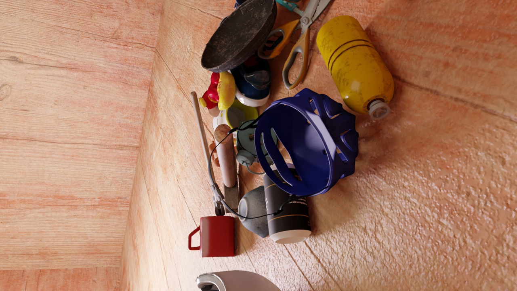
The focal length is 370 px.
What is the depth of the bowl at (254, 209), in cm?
78.4
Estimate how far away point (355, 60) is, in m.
0.480
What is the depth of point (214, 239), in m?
0.882
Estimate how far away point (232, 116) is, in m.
0.864
